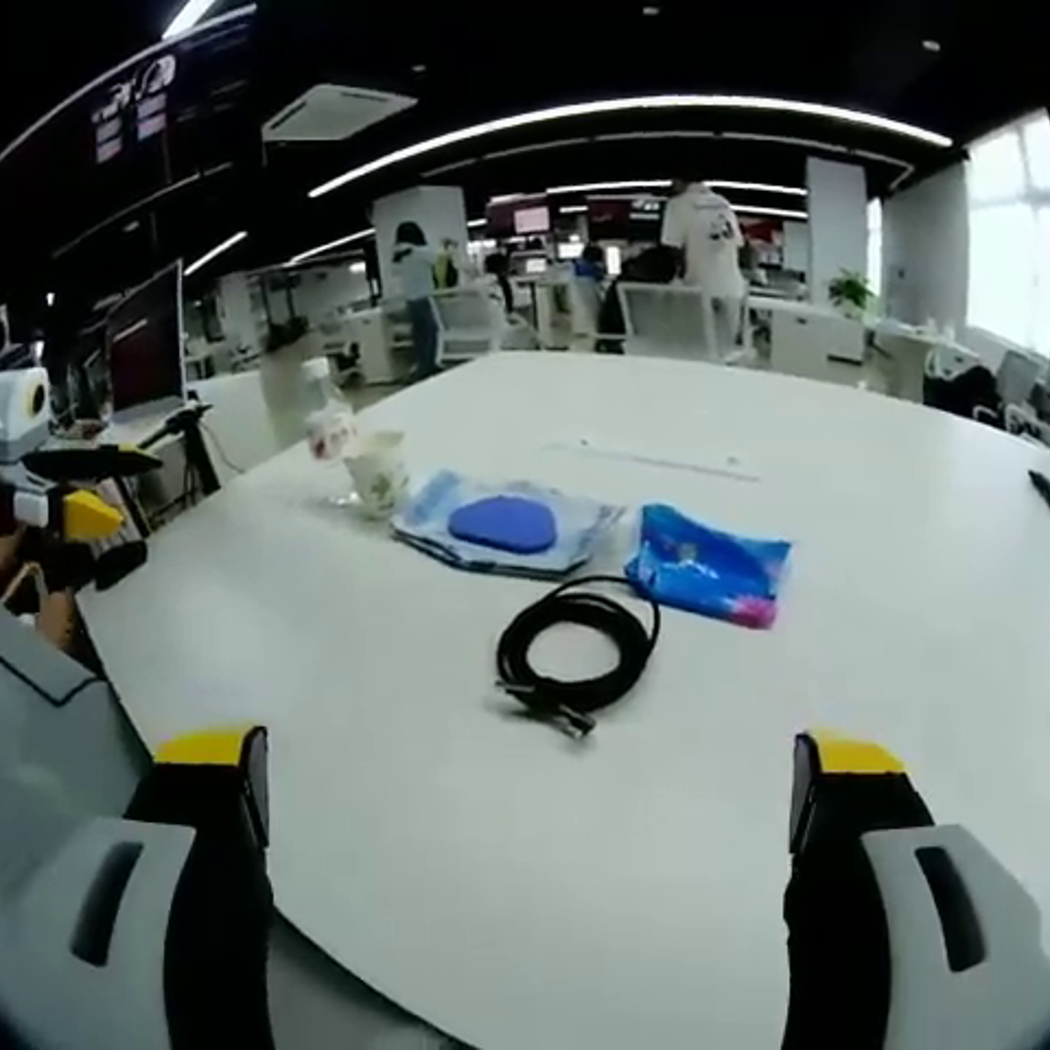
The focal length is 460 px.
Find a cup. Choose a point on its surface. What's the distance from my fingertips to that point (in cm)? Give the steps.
Where the fingertips would meet: at (562, 721), depth ≈ 12.8 cm
Cup: at (377, 471), depth ≈ 45.9 cm
Forward = object depth − fingertip depth = 45.9 − 12.8 = 33.1 cm
Right of the fingertips ≈ -16.4 cm
Down from the fingertips ≈ -11.9 cm
Straight-line distance = √(forward² + right² + down²) = √(33.1² + (-16.4)² + (-11.9)²) = 38.8 cm
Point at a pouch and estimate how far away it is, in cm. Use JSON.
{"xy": [504, 526], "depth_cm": 43.8}
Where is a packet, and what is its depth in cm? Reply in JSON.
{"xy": [709, 567], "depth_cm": 35.4}
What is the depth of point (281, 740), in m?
0.259
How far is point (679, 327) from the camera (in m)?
1.820
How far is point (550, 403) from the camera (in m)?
0.785
